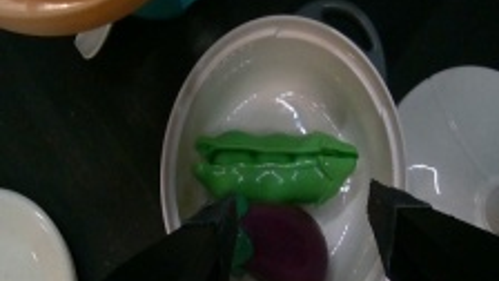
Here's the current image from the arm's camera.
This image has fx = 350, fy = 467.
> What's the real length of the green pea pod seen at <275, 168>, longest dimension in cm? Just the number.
8.0
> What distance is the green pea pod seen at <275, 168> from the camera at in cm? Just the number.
17.3
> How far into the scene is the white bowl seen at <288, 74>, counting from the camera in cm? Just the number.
19.3
